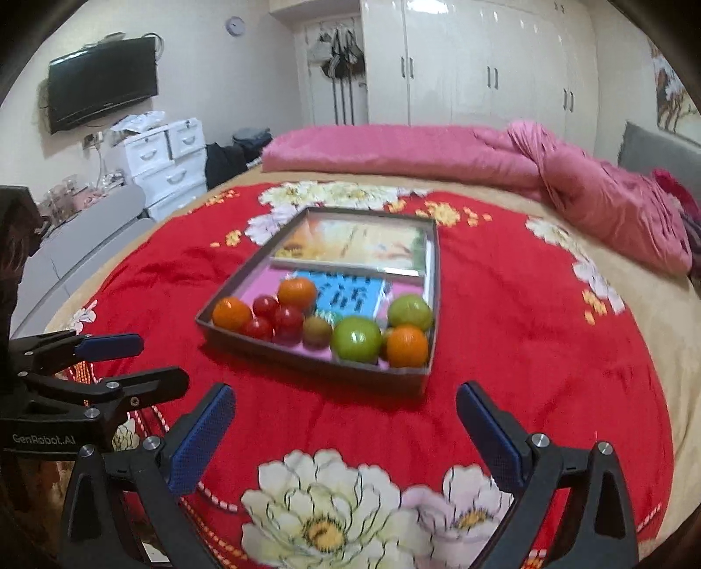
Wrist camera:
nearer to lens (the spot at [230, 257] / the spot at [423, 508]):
spot at [423, 508]
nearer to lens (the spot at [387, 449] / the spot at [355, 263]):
spot at [387, 449]
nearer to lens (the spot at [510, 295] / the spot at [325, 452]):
spot at [325, 452]
